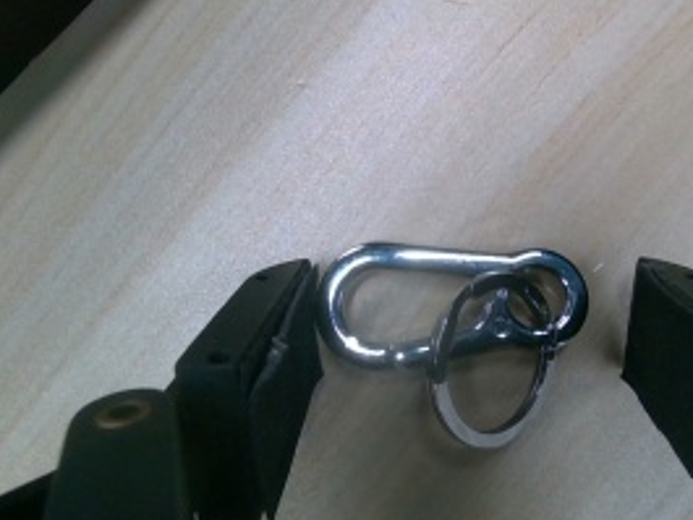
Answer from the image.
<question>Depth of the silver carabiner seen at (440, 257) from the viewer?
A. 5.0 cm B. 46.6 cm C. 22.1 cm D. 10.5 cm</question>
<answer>D.</answer>
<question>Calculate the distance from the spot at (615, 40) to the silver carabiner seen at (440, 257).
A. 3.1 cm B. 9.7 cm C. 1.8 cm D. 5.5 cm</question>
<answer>D.</answer>
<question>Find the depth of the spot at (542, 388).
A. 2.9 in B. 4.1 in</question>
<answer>B.</answer>
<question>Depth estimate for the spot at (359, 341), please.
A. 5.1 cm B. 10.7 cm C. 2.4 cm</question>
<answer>B.</answer>
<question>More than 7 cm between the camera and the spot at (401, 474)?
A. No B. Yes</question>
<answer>B.</answer>
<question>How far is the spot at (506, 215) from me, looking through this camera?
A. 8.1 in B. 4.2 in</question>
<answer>B.</answer>
